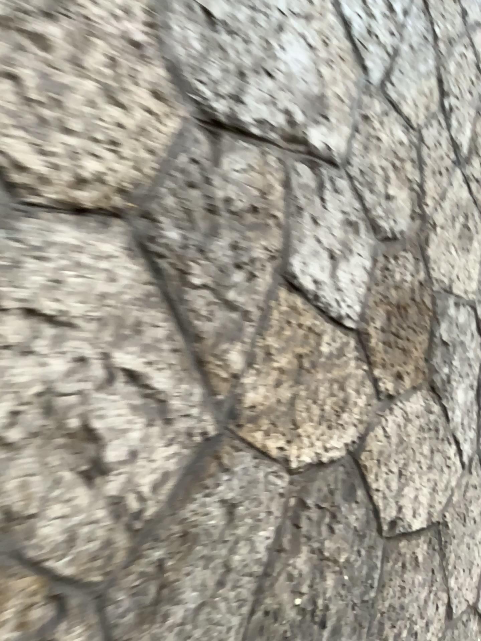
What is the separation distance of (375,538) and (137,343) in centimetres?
87

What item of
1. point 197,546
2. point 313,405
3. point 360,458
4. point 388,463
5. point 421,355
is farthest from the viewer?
point 421,355

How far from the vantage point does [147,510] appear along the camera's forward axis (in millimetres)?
795

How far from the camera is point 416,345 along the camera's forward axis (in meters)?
1.44

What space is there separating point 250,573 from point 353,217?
0.77m

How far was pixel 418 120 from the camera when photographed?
148cm

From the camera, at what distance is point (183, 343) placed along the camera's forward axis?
0.85 m

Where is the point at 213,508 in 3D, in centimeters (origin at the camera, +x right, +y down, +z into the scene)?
(-4, 32, 89)

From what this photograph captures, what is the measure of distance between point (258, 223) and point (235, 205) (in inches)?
2.5

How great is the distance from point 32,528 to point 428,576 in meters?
1.26

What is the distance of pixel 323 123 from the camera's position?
44.8 inches

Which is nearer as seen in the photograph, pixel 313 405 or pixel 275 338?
pixel 275 338

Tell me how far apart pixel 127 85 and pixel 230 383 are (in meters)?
0.50

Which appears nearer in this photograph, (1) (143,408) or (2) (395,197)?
(1) (143,408)

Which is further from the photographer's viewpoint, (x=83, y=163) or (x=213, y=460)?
(x=213, y=460)

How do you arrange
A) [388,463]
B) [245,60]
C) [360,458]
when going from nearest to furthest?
[245,60]
[360,458]
[388,463]

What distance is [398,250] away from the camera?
1.39 m

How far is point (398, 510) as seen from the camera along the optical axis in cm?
140

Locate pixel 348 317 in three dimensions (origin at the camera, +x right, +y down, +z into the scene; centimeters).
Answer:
(25, 1, 121)

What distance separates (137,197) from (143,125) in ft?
0.35

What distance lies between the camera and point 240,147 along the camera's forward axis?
0.95 m

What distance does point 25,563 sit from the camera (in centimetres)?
66

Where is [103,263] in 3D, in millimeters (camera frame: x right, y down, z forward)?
(-191, -70, 749)
